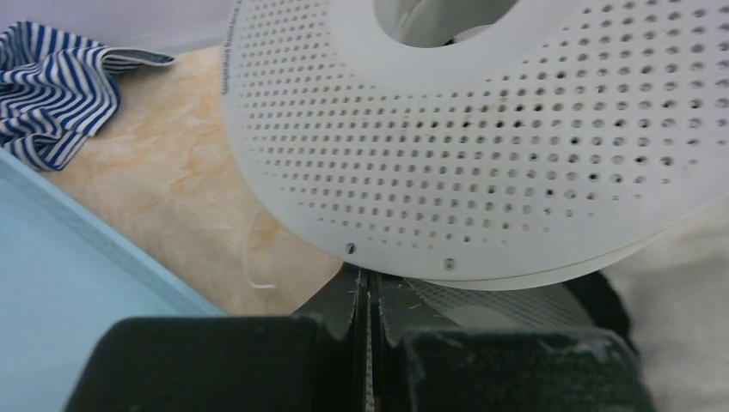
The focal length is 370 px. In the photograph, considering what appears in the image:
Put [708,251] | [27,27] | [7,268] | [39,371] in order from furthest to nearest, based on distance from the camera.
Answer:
1. [27,27]
2. [7,268]
3. [39,371]
4. [708,251]

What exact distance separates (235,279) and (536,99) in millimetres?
278

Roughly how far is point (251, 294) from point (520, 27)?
27.4 centimetres

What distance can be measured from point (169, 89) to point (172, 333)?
439mm

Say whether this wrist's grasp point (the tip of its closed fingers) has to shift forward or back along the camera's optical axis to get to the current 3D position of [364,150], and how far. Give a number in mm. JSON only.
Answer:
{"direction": "back", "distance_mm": 32}

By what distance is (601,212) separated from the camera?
0.286 feet

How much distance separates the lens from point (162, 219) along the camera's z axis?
12.78 inches

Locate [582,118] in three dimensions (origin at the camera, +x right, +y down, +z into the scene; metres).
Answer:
(0.053, -0.022, 0.092)

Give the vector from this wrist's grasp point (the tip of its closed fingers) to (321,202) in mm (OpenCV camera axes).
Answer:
(-16, -21, -29)

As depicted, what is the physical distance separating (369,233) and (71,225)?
0.931ft

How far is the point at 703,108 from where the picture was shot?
0.08 m

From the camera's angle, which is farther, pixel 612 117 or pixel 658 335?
pixel 658 335

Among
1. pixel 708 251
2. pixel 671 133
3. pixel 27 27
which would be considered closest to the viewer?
pixel 671 133

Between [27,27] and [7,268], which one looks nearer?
[7,268]

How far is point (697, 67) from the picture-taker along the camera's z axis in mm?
85

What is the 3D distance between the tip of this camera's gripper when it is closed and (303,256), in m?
0.19

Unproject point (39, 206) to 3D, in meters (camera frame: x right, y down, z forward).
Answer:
(-0.273, 0.000, 0.303)

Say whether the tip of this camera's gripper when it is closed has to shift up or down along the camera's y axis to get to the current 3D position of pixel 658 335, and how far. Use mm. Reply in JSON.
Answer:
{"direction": "down", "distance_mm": 67}

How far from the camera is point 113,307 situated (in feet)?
0.92

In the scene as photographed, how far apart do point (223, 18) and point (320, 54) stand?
410mm

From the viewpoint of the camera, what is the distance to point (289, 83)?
0.14m

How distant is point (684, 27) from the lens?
0.09 meters

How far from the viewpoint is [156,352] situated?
3.1 centimetres

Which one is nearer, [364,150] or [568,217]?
[568,217]

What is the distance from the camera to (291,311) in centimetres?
30.6

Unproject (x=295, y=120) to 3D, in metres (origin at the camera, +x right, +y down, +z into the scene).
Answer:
(-0.027, -0.031, 0.132)

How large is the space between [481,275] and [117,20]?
0.49 meters
